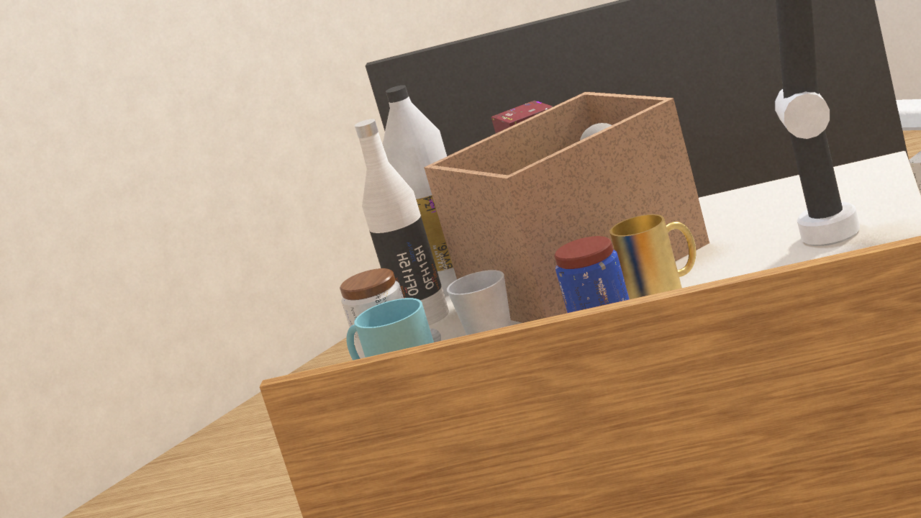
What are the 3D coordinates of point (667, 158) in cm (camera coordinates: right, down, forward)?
(28.8, -14.0, 281.0)

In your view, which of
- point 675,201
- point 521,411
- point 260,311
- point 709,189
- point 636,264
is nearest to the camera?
point 521,411

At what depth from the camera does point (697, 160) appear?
326.6cm

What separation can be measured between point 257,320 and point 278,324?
0.077 meters

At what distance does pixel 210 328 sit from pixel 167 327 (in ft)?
0.476

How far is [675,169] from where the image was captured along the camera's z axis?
282.0 centimetres

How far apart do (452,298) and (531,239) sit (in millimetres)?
132

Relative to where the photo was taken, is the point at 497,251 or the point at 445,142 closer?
the point at 497,251

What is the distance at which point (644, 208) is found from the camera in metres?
2.796

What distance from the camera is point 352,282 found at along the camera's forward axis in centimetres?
272.2

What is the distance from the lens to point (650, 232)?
264.3 centimetres

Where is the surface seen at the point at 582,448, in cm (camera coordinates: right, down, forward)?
(14.0, 21.8, 231.8)

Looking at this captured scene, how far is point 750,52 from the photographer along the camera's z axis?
3.195 meters

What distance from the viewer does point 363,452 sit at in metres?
2.349

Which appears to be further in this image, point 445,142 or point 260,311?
point 260,311

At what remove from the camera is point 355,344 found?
273.1cm

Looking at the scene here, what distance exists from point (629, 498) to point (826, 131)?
3.567 feet

